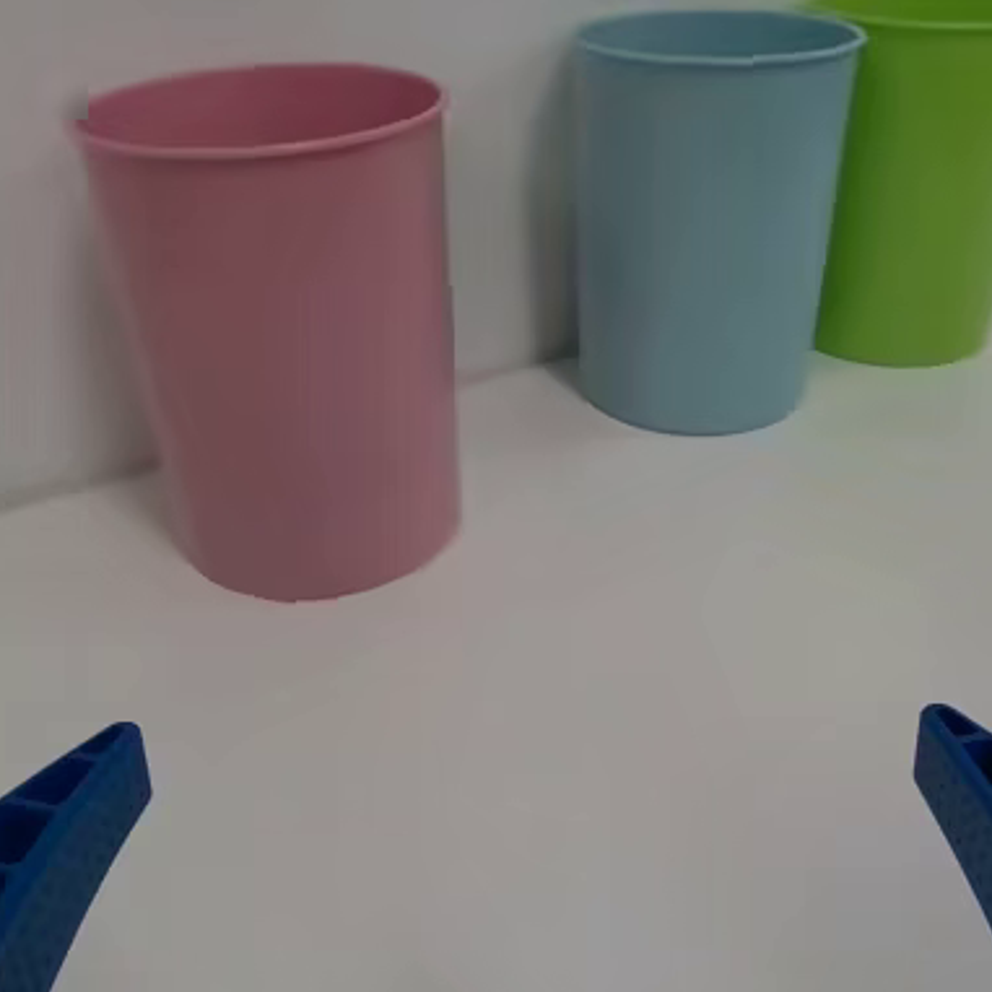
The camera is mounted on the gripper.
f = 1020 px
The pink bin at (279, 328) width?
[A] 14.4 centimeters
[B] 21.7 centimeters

A

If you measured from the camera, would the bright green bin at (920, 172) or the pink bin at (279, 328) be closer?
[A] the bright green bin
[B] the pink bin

B

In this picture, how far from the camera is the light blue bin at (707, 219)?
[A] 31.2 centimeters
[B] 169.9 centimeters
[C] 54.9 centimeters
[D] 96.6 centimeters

C

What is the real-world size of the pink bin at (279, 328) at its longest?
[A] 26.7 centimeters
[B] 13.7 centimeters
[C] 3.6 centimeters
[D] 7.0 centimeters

A

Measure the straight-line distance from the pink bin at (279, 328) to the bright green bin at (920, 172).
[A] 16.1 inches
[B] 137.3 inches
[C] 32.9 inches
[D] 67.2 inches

A

